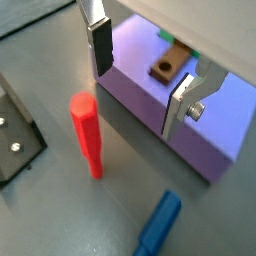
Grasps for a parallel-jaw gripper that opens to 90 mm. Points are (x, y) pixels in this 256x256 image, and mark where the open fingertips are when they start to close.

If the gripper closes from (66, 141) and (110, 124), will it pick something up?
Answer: Yes

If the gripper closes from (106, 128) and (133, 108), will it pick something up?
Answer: No

